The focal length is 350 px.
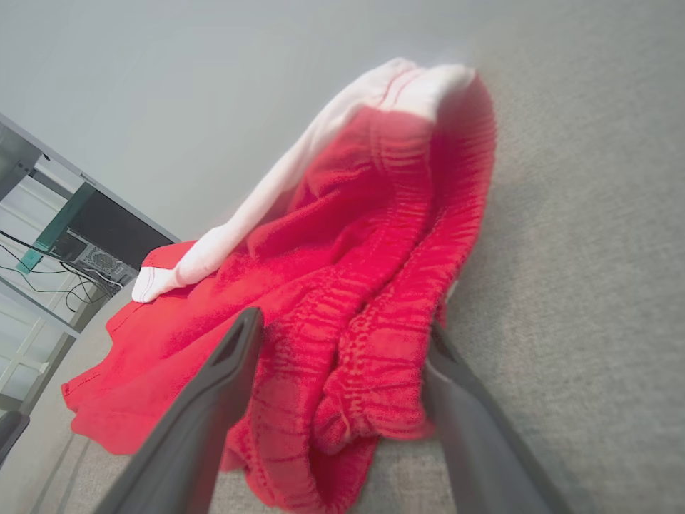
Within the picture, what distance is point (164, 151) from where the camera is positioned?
2.137 ft

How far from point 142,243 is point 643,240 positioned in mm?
1285

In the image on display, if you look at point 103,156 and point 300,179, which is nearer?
point 300,179

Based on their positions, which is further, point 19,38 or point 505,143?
point 19,38

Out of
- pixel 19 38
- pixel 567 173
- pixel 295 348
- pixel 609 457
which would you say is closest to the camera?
pixel 609 457

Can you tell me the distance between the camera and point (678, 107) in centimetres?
11.1

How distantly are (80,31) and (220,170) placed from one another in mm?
295

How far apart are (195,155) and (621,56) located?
2.163ft

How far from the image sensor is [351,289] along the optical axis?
0.335 feet

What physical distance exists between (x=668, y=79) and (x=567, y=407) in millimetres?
119

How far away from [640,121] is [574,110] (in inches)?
1.07

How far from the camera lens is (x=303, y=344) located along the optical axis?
9.8 cm

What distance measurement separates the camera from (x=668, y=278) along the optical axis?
86mm

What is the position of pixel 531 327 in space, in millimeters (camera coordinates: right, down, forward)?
(53, 20, 101)

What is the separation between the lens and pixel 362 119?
9.3 cm

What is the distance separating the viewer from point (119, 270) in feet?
3.525

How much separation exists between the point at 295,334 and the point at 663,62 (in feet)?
0.531

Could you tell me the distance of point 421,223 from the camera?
10.4cm

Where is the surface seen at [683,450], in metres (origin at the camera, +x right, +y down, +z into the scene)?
(0.067, 0.038, 0.068)

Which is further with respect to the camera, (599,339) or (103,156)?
(103,156)

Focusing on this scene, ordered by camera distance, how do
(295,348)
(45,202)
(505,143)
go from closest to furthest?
(295,348), (505,143), (45,202)

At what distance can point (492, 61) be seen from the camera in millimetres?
208

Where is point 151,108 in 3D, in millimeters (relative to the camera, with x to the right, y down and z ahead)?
(-331, -258, 588)
